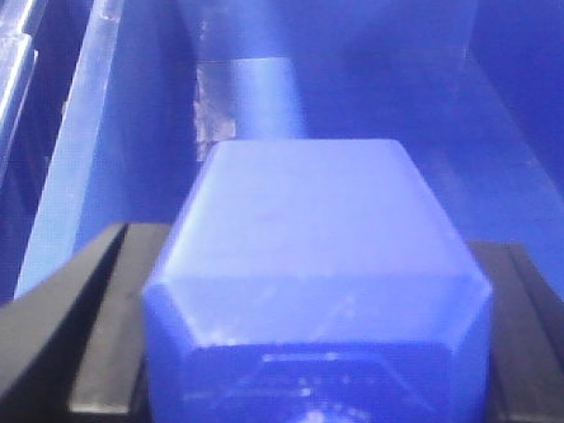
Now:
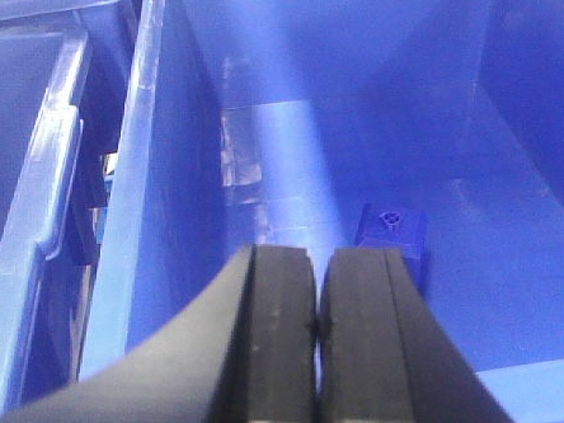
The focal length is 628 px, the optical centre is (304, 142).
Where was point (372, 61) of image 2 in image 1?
[359, 19]
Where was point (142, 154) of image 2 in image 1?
[100, 87]
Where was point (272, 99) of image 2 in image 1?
[252, 54]
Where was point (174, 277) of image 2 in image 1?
hidden
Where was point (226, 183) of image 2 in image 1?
[199, 138]
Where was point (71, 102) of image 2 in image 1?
[25, 31]
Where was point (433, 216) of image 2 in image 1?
hidden
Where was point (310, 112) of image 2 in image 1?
[291, 70]
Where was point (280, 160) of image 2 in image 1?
[256, 117]
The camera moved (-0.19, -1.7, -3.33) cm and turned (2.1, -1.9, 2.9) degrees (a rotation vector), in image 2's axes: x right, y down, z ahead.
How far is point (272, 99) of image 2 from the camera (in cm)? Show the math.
Match in image 1: (252, 54)
Lens distortion: small
Corrected for the turn = (252, 54) rotated by (-2.1, 1.9, -2.9) degrees = (269, 80)
Parallax in y = 80 - 99 = -19 px
Pixels from centre = 80 - 142 = -62 px
Depth = (focal length * move down - pixels from centre * move ahead) / parallax = (628 * (-1.7) - (-62) * (-3.33)) / (-19) = (-1067.6 - 206.46) / (-19) = -1274.06 / (-19) = 67.1 cm
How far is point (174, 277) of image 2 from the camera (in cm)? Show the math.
Match in image 1: hidden, so can't triangulate
Depth: about 37.4 cm
